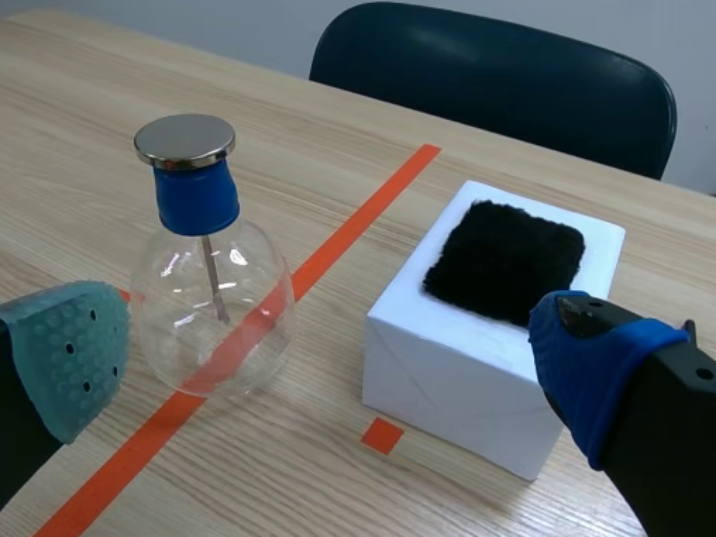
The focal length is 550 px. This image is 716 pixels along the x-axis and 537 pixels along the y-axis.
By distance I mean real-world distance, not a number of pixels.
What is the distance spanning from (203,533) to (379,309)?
0.146 m

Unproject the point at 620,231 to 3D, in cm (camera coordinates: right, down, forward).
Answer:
(17.0, -2.4, 35.0)

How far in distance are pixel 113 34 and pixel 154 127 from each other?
60.3 cm

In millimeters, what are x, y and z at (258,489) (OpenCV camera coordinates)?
(-54, 120, 296)

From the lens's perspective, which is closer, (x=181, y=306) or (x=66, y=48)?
(x=181, y=306)

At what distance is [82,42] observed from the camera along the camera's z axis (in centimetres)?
74.6

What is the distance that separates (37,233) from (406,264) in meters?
0.318

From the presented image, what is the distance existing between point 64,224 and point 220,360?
242 millimetres

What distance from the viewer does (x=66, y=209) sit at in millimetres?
477

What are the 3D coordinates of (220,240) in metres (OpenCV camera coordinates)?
(-0.071, -0.014, 0.289)

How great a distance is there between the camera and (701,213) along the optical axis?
1.644ft

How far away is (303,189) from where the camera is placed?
0.510 meters

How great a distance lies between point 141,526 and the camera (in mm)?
280

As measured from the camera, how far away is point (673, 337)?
0.087 meters

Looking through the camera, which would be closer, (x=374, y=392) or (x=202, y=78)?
(x=374, y=392)

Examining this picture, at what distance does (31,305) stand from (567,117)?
1.986 feet

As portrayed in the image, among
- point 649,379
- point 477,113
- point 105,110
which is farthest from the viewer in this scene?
point 477,113

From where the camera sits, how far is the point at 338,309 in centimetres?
39.9

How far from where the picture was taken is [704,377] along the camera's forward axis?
0.078 m

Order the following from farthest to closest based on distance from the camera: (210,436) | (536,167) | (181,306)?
1. (536,167)
2. (210,436)
3. (181,306)

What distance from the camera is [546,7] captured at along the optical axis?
1309mm

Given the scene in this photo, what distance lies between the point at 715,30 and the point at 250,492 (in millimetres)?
1545

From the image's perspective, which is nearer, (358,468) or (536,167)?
(358,468)
